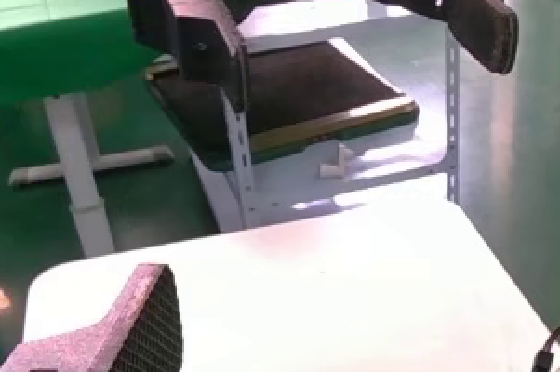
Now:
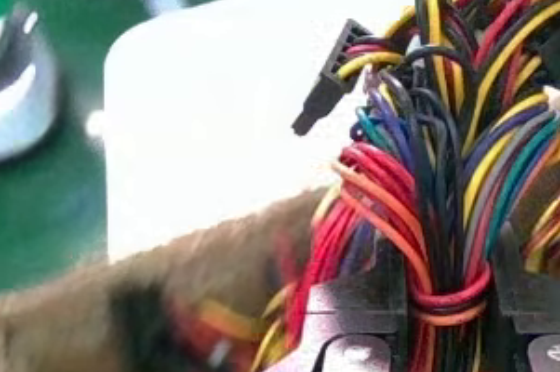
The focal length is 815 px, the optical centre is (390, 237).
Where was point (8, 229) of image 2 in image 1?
out of view
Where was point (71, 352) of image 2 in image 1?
out of view
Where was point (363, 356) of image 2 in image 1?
out of view
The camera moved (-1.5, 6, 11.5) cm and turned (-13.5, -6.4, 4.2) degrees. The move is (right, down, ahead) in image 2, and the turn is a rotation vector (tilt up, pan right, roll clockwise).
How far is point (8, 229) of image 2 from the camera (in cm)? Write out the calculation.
In image 1: out of view, so can't triangulate
Depth ≈ 199.4 cm
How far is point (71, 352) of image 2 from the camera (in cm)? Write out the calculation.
In image 1: out of view, so can't triangulate
Depth ≈ 31.4 cm
